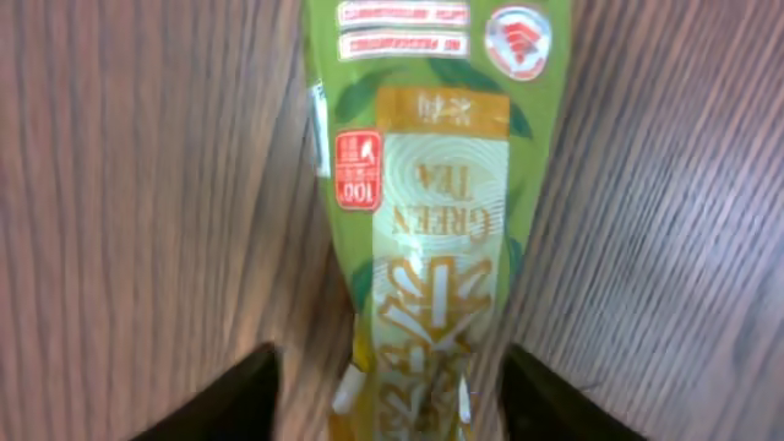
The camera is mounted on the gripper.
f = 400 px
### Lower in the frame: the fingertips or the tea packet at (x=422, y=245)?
The fingertips.

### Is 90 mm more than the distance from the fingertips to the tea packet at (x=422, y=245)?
Yes.

